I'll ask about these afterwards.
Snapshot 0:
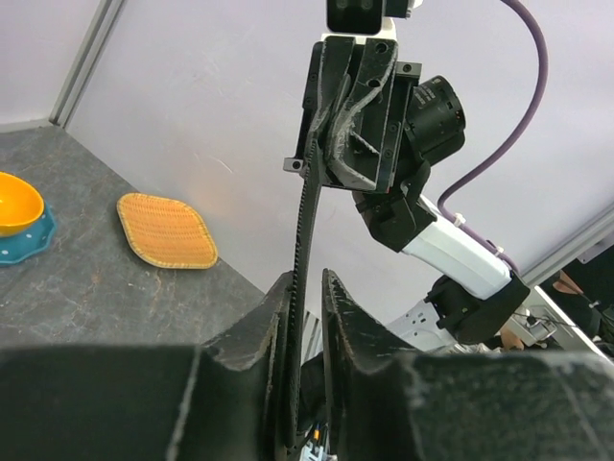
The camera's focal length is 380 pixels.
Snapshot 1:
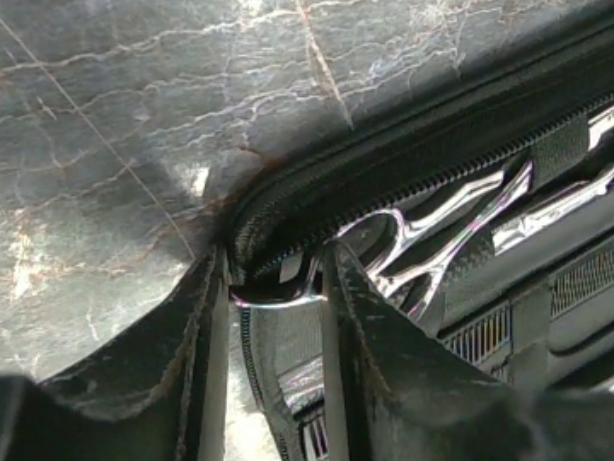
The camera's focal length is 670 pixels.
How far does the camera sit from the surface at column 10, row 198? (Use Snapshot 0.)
about 0.556 metres

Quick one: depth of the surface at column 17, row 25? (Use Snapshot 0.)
about 0.627 metres

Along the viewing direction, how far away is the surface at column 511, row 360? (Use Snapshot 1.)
about 0.278 metres

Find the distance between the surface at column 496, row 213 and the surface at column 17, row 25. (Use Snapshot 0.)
about 0.940 metres

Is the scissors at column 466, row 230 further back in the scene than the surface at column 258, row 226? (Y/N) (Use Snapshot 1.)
Y

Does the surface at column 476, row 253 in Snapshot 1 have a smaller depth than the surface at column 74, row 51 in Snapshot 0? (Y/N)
Y

